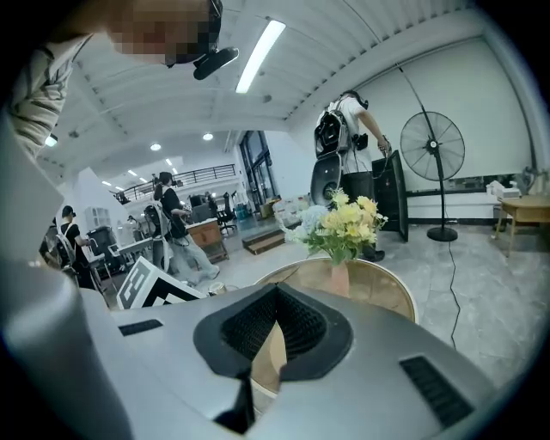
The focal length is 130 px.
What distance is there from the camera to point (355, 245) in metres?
0.278

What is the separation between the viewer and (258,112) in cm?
240.2

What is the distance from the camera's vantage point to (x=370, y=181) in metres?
0.900

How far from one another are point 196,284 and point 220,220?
2345mm

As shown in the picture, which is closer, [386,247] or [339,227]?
[339,227]

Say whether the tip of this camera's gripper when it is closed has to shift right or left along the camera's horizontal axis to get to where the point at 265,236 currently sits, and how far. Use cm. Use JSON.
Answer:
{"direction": "left", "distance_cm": 20.7}

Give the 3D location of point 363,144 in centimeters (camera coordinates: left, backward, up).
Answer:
(-70.5, -85.2, 60.8)

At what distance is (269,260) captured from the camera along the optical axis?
1776 millimetres

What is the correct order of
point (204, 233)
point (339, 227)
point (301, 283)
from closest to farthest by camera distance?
point (339, 227) < point (301, 283) < point (204, 233)

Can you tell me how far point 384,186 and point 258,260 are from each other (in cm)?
212.1

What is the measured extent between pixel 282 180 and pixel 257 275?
127.52 inches

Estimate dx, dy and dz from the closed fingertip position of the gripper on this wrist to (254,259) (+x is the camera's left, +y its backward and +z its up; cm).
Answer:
(31.8, -180.6, -56.1)

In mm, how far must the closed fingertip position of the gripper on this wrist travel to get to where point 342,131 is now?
1144

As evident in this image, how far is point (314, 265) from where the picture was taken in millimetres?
633

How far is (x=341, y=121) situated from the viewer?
2.669 ft

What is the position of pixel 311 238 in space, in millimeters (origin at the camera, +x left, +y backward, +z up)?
(-88, -313, -47)

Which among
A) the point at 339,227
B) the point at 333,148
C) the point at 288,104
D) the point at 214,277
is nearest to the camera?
the point at 339,227

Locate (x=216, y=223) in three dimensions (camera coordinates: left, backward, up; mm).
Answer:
(980, -2041, -70)

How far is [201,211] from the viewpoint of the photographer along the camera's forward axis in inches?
94.48

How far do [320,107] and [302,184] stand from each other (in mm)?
1873

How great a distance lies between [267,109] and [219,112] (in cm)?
108.5

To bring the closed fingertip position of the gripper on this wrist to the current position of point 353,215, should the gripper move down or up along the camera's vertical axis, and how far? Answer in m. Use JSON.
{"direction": "up", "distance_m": 0.062}

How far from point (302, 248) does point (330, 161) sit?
1.287 meters

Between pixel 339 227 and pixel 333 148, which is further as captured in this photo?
pixel 333 148

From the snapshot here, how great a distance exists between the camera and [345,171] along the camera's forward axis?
0.991 metres

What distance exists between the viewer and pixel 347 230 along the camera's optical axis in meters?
0.245
